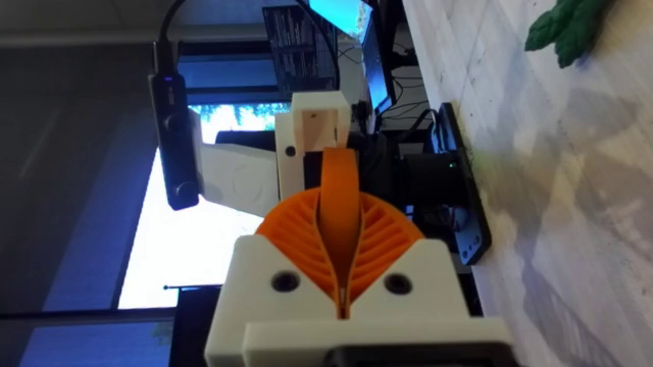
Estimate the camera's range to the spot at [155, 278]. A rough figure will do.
225 cm

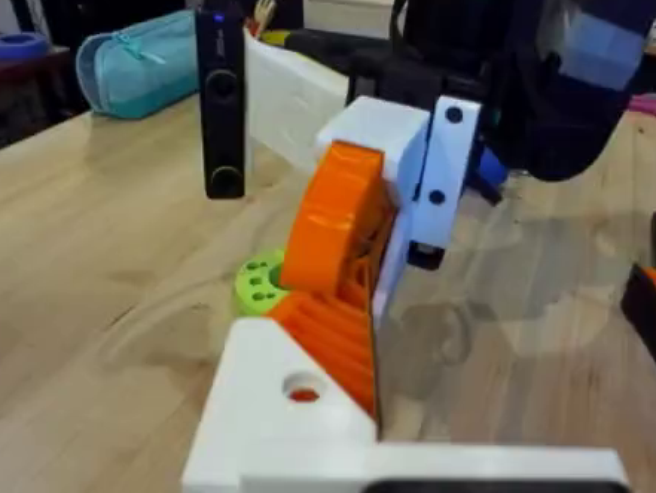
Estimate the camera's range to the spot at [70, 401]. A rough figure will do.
34 cm

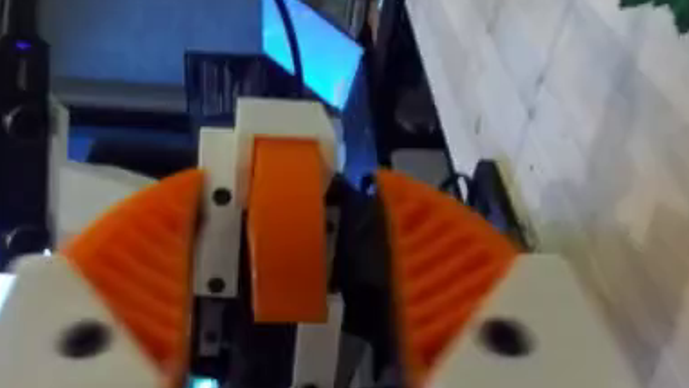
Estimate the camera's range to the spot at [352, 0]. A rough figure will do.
206 cm

